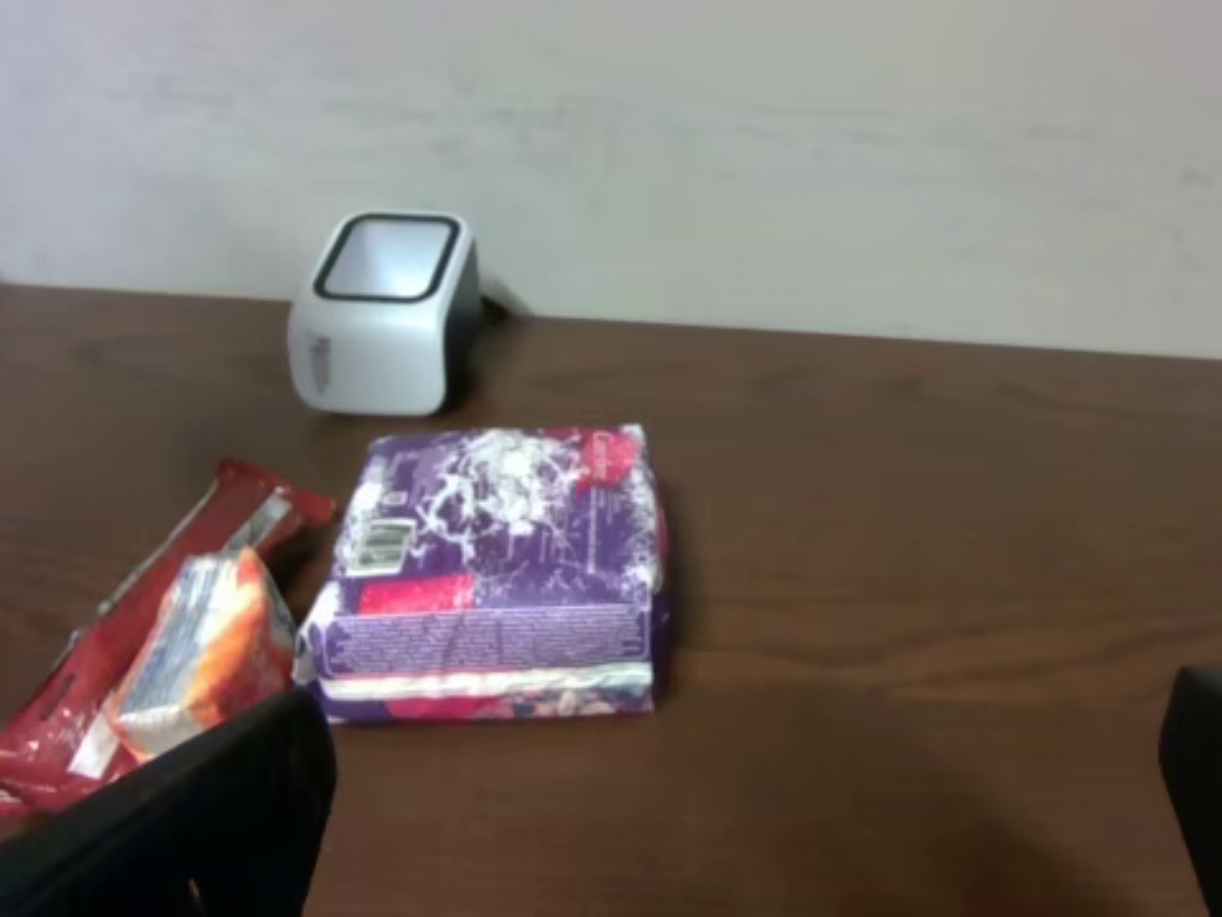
**Question:** Stretching a string straight from the camera to each, which of the white barcode scanner or the purple snack pack needs more string?
**Answer:** The white barcode scanner

**Question:** In a camera frame with z pointing forward, is the z-offset from the white barcode scanner to the purple snack pack positive or negative?
**Answer:** Negative

**Question:** To tow the white barcode scanner toward the nearer side edge of the picture, do you pull it right?
**Answer:** No

**Question:** Would shoving the white barcode scanner rightward bring it closer to the middle of the picture?
**Answer:** Yes

